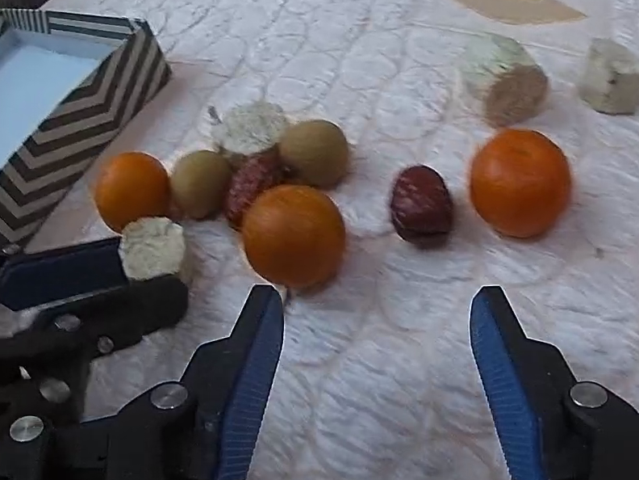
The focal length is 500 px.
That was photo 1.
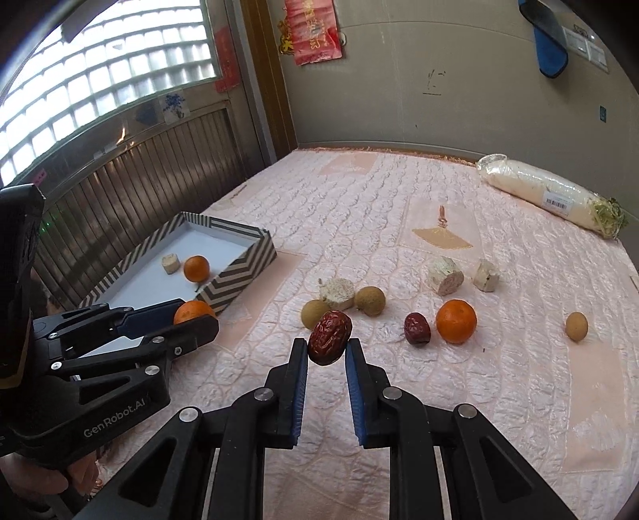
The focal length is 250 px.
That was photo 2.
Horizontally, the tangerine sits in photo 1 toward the right.
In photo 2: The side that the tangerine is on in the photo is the right.
